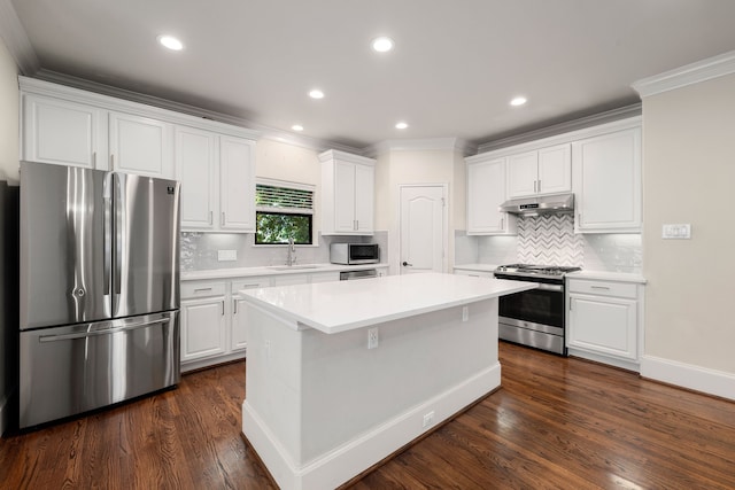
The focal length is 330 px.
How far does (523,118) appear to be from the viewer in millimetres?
3939

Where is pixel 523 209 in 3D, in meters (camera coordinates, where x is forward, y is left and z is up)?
(4.09, -1.94, 0.44)

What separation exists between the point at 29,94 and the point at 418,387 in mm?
3619

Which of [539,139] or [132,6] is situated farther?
[539,139]

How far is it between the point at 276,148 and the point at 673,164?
4146 millimetres

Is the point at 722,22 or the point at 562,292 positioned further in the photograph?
the point at 562,292

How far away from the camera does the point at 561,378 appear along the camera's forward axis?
9.84 feet

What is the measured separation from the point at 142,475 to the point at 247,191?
2.72 meters

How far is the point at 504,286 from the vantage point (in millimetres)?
2441

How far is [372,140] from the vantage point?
4.77 metres

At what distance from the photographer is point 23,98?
2514 millimetres

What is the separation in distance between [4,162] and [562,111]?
4.99m

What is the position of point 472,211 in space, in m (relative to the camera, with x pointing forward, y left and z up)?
(4.75, -1.52, 0.48)

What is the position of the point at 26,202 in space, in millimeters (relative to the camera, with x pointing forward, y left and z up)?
(2115, 2192, 274)

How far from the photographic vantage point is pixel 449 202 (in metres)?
4.66

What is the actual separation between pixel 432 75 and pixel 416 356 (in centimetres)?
235

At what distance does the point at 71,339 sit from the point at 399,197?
149 inches

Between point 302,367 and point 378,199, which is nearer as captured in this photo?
point 302,367

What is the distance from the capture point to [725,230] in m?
2.62

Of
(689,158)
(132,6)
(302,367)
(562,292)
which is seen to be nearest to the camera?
(302,367)

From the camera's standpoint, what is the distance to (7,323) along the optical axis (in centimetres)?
222

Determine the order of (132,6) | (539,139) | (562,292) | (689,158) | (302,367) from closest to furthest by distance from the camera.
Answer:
(302,367) < (132,6) < (689,158) < (562,292) < (539,139)

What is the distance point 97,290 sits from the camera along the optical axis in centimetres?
235
